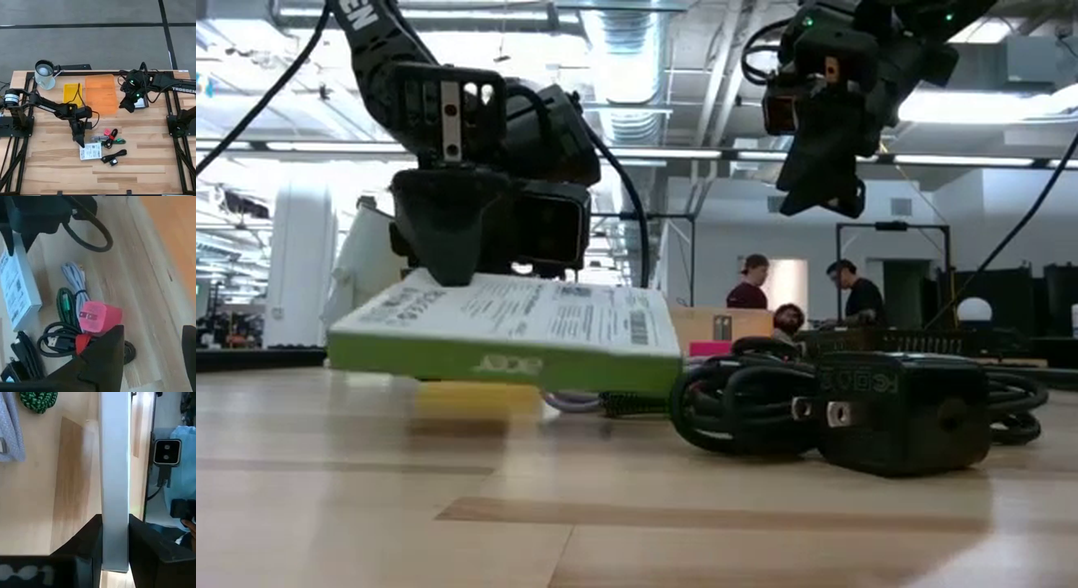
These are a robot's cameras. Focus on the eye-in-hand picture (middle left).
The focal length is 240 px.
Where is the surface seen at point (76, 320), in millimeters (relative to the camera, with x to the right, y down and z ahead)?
(-27, 35, 327)

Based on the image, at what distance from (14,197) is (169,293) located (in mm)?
186

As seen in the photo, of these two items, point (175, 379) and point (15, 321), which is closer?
point (175, 379)

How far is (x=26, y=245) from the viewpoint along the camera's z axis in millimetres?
350

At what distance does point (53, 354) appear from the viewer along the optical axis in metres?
0.313

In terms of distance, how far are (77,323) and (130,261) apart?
4.23 inches

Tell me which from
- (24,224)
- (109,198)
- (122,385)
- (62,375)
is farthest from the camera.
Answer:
(109,198)

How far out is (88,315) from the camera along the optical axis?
0.923 feet

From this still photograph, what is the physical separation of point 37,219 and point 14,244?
0.376ft

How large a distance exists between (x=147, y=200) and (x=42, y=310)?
0.222 m

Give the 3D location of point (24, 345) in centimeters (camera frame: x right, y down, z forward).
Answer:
(-10.3, 7.3, 35.9)

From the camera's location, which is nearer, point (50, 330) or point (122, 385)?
point (122, 385)

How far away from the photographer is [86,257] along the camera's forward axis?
13.87 inches

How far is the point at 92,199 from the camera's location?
0.323m

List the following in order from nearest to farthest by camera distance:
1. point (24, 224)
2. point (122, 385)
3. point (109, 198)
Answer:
point (24, 224), point (122, 385), point (109, 198)

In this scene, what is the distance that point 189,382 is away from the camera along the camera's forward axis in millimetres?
240

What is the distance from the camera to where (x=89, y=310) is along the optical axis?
0.282m

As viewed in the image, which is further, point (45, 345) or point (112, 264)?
point (45, 345)

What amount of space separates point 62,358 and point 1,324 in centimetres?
15.1

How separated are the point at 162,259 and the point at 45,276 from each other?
19.7cm

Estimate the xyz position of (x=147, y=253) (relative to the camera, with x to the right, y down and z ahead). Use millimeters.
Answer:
(63, -50, 295)

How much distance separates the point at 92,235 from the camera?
353 mm

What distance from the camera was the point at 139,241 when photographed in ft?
1.000
